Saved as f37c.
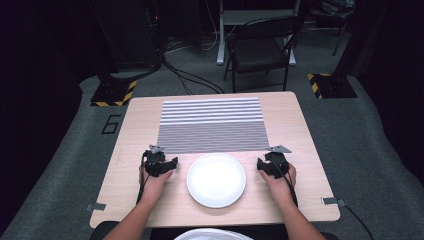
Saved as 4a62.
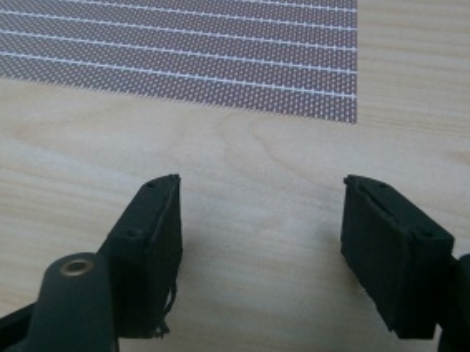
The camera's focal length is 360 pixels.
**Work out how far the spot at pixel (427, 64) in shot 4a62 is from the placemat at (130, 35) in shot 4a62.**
12.5 centimetres

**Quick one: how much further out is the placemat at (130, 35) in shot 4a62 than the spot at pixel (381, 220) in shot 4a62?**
8.3 centimetres

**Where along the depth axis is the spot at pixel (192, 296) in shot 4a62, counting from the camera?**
10.3 centimetres

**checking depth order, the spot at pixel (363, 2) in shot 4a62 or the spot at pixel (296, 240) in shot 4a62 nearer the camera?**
the spot at pixel (296, 240) in shot 4a62

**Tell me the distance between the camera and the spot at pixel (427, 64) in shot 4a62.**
14.7 centimetres

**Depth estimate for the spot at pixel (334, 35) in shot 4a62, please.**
15.5 centimetres

